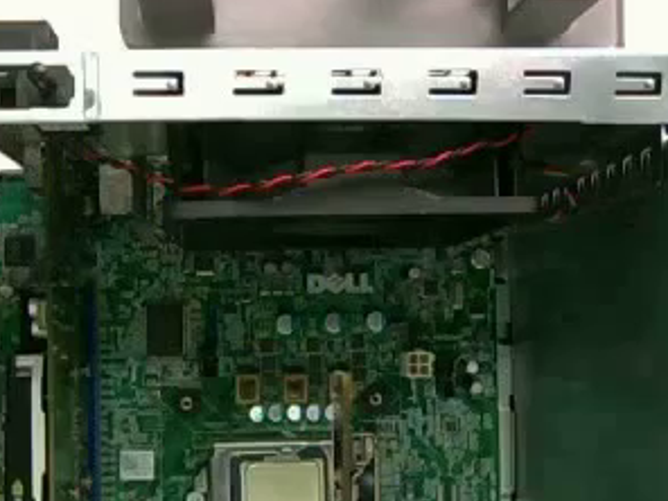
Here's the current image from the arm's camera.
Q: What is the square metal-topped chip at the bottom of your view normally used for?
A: Running a computer's calculations
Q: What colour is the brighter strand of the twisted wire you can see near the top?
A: Red
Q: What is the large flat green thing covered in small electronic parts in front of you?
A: It is a computer motherboard.
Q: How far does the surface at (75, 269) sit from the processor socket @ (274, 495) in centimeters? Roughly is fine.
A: 12 centimetres
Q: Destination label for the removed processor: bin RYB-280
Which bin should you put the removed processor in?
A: RYB-280
